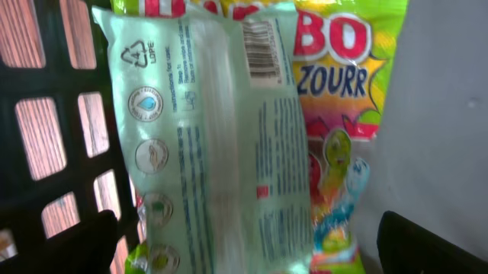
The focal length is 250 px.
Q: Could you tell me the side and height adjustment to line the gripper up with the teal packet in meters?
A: left by 0.011 meters, up by 0.033 meters
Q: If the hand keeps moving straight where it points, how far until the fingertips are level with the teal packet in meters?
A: approximately 0.013 meters
